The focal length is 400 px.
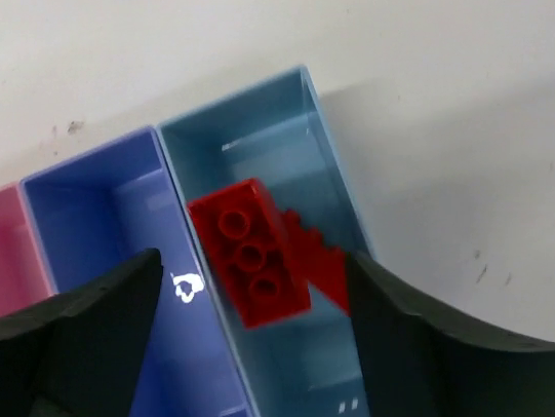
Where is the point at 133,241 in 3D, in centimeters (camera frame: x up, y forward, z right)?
(-2.1, 25.6, -9.2)

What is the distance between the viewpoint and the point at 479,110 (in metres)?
0.237

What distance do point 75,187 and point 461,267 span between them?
22.7cm

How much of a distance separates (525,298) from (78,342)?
23.5 centimetres

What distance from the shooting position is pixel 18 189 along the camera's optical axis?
0.192 meters

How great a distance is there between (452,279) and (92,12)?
288mm

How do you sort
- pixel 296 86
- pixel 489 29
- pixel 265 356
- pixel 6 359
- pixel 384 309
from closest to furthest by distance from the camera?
1. pixel 6 359
2. pixel 384 309
3. pixel 296 86
4. pixel 265 356
5. pixel 489 29

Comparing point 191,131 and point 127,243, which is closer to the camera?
point 191,131

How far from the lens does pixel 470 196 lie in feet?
0.775

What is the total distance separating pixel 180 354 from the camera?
250mm

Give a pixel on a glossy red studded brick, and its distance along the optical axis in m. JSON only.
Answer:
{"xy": [238, 226], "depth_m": 0.187}

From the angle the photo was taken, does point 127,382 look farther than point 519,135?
No

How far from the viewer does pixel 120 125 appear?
10.36 inches

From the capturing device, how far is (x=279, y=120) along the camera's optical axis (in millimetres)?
241

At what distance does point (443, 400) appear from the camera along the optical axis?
0.222 ft

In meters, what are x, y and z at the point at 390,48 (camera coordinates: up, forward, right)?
(0.097, 0.245, 0.068)

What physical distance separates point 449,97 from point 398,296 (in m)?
0.181

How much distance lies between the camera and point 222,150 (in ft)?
0.826

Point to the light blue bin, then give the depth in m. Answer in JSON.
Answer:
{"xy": [269, 155], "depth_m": 0.249}
